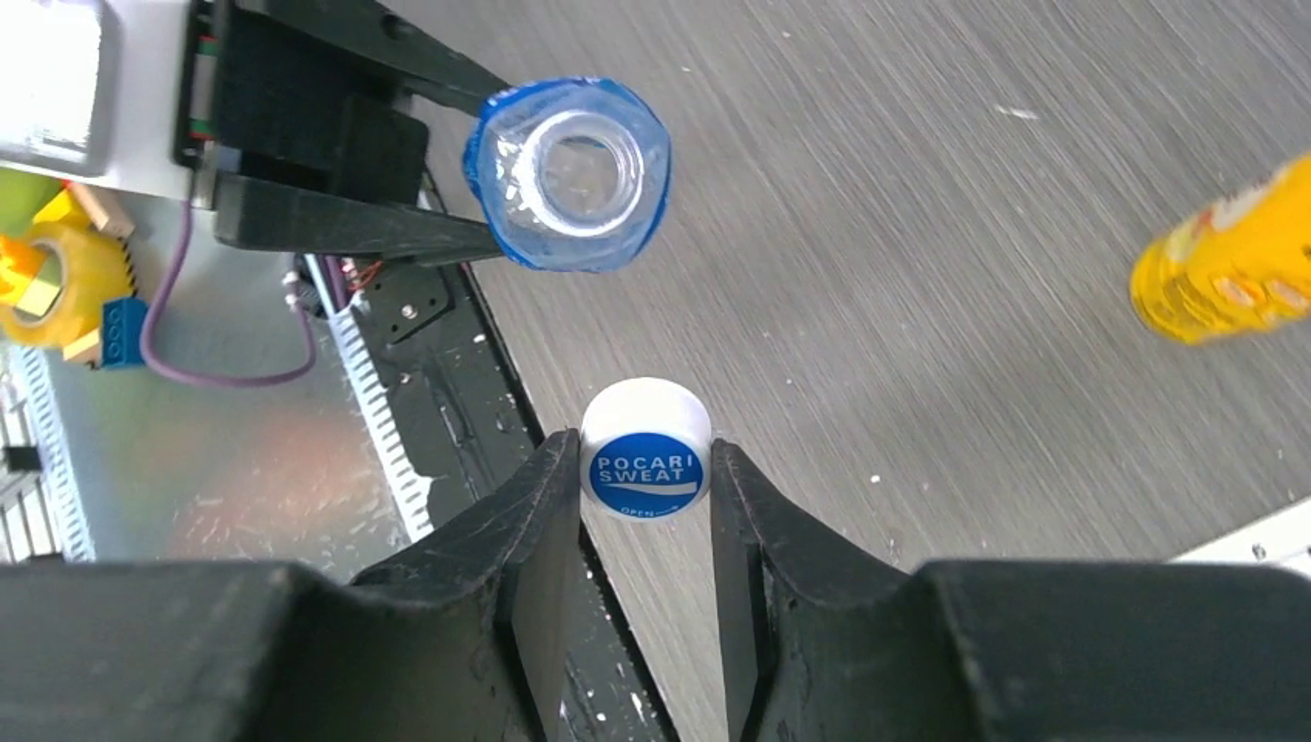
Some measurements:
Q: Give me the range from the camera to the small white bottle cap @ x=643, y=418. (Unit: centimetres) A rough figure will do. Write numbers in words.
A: Fourteen centimetres
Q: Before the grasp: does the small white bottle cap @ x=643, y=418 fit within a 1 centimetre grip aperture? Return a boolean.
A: False
